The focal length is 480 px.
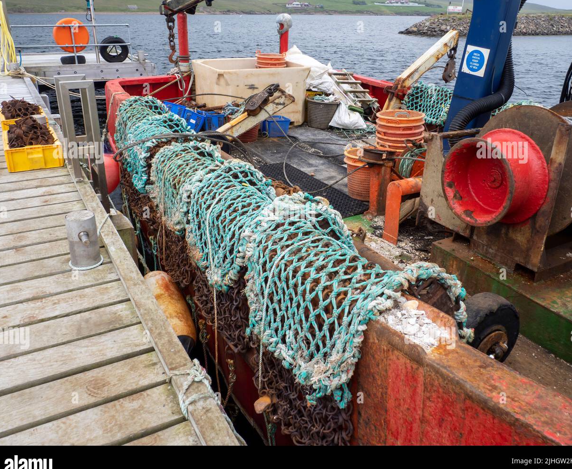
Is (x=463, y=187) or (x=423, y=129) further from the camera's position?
(x=423, y=129)

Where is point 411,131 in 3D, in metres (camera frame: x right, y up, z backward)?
(1.49, 1.23, -5.67)

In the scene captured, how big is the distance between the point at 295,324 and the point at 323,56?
4925 cm

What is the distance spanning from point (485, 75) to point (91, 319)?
465 centimetres

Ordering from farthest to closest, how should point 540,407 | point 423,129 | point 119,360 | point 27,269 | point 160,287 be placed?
point 423,129 → point 160,287 → point 27,269 → point 119,360 → point 540,407

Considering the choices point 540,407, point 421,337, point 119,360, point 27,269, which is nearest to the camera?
point 540,407

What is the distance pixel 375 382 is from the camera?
2.17m

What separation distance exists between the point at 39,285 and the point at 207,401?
160 cm

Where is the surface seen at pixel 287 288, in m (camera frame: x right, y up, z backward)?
(0.01, -0.28, -2.52)

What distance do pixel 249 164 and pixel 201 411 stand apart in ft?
7.49

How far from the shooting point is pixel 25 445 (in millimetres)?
2009

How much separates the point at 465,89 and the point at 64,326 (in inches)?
188

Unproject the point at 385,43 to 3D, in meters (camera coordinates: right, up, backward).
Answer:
(14.51, 27.75, -69.50)

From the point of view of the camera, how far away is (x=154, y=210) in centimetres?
505

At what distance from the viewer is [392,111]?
21.2 feet

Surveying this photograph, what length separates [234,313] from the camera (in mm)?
3230

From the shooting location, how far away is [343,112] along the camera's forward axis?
31.3 ft

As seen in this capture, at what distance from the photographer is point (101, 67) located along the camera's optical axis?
14.7 m

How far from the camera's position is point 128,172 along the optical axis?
19.7ft

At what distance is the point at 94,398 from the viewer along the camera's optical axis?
2240mm

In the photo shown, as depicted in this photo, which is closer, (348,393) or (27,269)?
(348,393)

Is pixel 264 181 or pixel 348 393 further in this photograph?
pixel 264 181

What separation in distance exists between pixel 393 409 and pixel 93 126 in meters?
3.68
